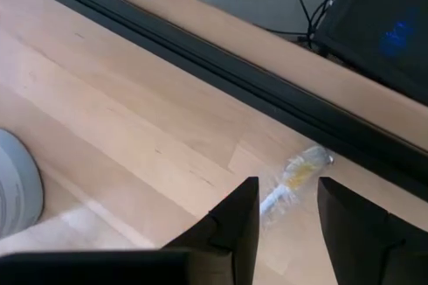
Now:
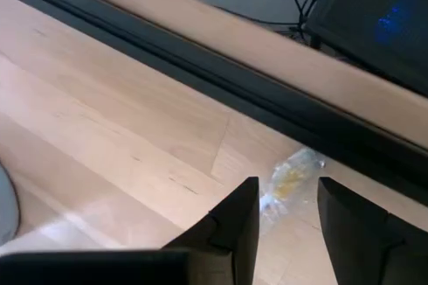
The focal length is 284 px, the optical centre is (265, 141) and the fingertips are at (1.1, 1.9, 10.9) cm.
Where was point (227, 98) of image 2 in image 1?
[248, 98]
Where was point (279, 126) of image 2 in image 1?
[293, 124]
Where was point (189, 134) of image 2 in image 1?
[210, 130]
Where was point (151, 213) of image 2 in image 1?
[169, 203]
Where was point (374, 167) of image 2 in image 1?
[379, 164]
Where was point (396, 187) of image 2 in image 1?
[398, 183]
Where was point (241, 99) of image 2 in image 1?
[260, 99]
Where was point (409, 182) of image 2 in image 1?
[409, 178]
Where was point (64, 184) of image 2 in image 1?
[88, 174]
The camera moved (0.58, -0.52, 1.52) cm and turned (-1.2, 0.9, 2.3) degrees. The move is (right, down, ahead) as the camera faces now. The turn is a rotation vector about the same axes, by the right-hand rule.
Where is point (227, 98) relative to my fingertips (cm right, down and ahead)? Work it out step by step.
Same point in image 1: (248, 98)
Lens distortion: small
Corrected for the turn = (248, 98) rotated by (1.2, -0.9, -2.3) degrees = (242, 93)
Parallax in x = 242 − 227 = 15 px
Pixels from centre = 242 − 265 = -23 px
Depth = (focal length × move right − pixels from centre × move ahead) / parallax = (284 × 0.58 − (-23) × 1.52) / 15 = (164.72 − (-34.96)) / 15 = 199.68 / 15 = 13.3 cm
Right of the camera = (x − centre x) × depth / focal length = (227 − 265) × 13.3 / 284 = -1.8 cm
Down from the camera = (y − centre y) × depth / focal length = (98 − 141) × 13.3 / 284 = -2.0 cm
Offset = (right, down, depth) − fingertips = (-1.8, -2.0, 13.3) − (1.1, 1.9, 10.9) = (-2.9, -3.9, 2.4) cm
If I closed now, would that point be between the fingertips? no
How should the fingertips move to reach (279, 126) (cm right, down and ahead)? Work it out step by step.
Same point in image 1: (293, 124)
Lens distortion: small
Corrected for the turn = (293, 124) rotated by (1.2, -0.9, -2.3) degrees = (288, 117)
Parallax in x = 288 − 279 = 9 px, too small to triangulate
Estimated depth ≈ 13.3 cm
Right of the camera = (x − centre x) × depth / focal length = (279 − 265) × 13.3 / 284 = 0.7 cm
Down from the camera = (y − centre y) × depth / focal length = (126 − 141) × 13.3 / 284 = -0.7 cm
Offset = (right, down, depth) − fingertips = (0.7, -0.7, 13.3) − (1.1, 1.9, 10.9) = (-0.4, -2.6, 2.4) cm
If I closed now, would that point be between the fingertips? no
